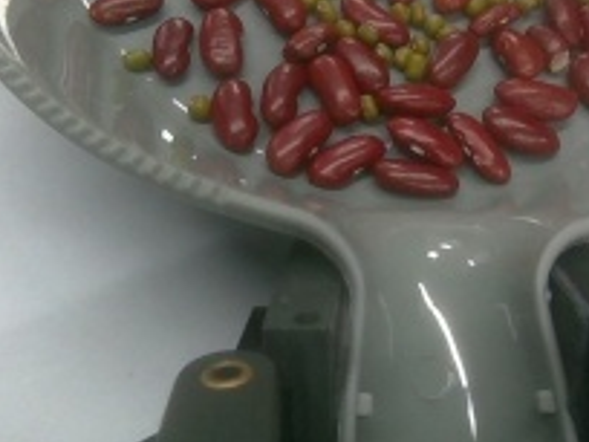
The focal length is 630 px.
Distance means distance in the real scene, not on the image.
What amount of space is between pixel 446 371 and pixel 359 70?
0.281 ft

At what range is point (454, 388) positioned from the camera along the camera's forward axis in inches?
3.04

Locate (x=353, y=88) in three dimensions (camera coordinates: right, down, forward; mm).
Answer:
(14, -30, 141)

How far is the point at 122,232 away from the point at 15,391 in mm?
37

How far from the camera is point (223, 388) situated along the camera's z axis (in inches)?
2.66

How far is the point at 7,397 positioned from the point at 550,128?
125 millimetres

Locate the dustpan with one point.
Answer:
[457, 247]

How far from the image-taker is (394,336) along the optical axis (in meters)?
0.082

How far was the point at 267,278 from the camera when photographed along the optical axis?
0.130 m

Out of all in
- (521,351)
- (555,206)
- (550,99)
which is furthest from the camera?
(550,99)

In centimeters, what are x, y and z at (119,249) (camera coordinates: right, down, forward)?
(-3.6, 0.6, 13.8)

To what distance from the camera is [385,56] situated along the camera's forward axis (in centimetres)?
15.3

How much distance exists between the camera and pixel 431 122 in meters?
0.142

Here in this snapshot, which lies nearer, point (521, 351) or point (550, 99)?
point (521, 351)

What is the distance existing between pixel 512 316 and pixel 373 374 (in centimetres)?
2.0

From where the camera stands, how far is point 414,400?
77mm

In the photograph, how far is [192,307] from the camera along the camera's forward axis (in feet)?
0.437

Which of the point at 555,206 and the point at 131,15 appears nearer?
the point at 555,206
